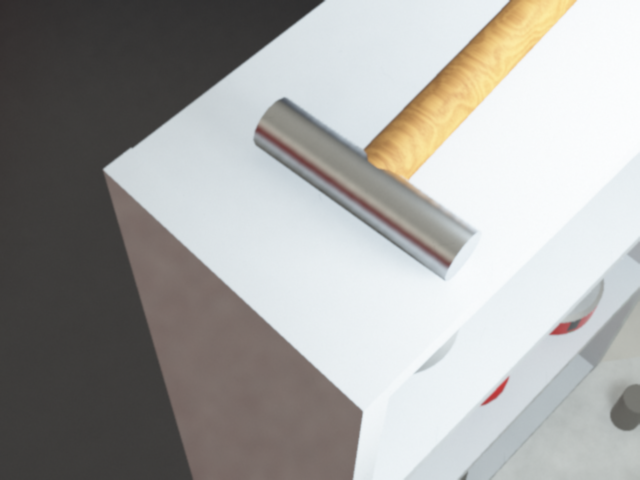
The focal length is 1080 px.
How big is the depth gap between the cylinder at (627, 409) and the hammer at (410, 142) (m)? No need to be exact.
Around 0.63m deeper.
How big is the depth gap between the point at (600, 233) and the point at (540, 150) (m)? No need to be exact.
Around 0.23m deeper.
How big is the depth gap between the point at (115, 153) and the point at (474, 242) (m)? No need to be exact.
Around 1.70m deeper.
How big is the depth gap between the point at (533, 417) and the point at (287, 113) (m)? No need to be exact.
Around 0.65m deeper.
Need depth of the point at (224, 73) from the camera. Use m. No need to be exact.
The point at (224, 73) sits about 2.27m away.
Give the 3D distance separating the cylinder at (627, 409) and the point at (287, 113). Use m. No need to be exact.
Around 0.74m.
